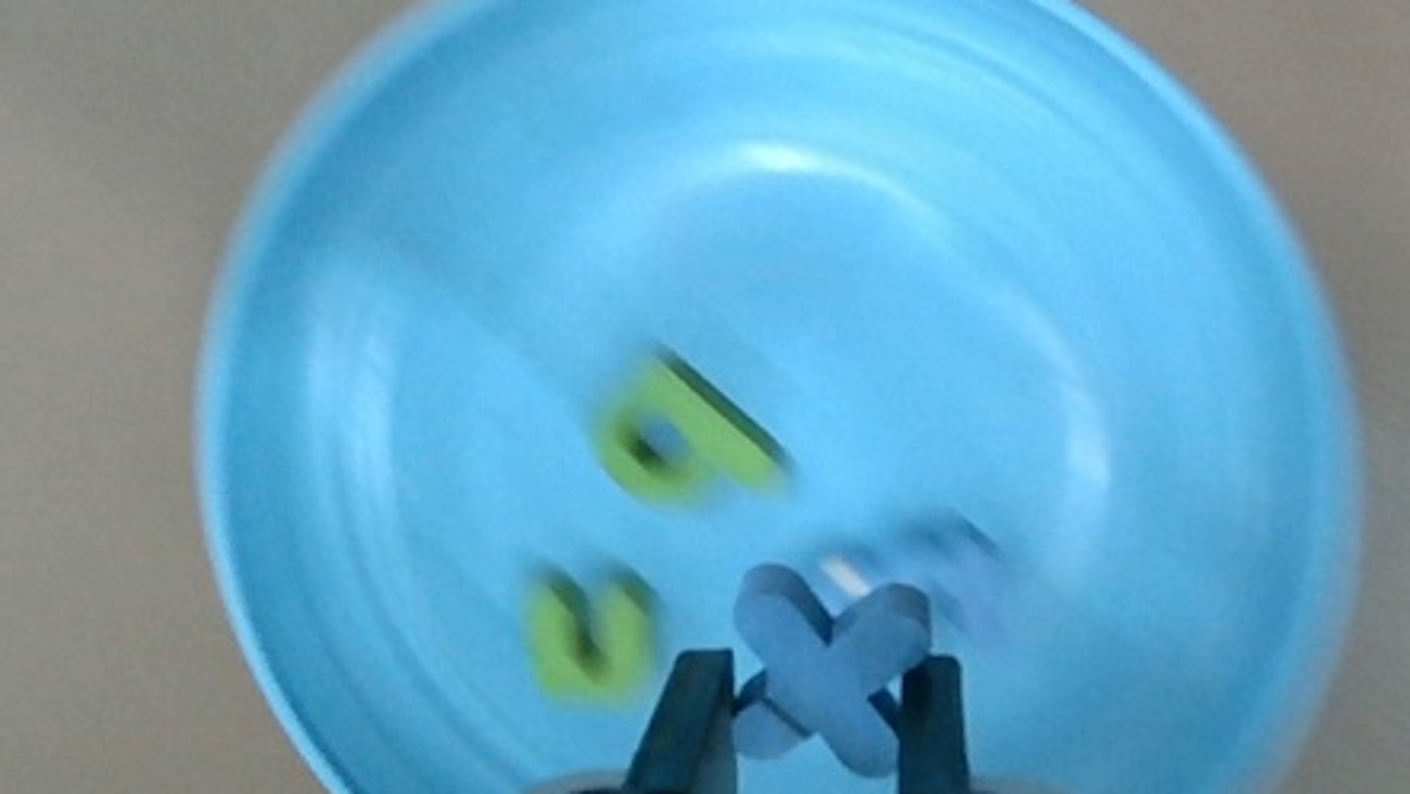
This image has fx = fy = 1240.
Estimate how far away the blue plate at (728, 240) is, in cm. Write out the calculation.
Actual size ≈ 19.6 cm
Opposite edges: (202, 379), (1344, 379)
Size in pixels = 1344 - 202 = 1142 px
Distance from the camera = focal length * actual size / size in pixels = 1240 * 19.6 / 1142 = 21.3 cm
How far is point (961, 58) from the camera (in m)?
0.211
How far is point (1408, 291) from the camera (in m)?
0.229
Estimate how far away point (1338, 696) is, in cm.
24.6
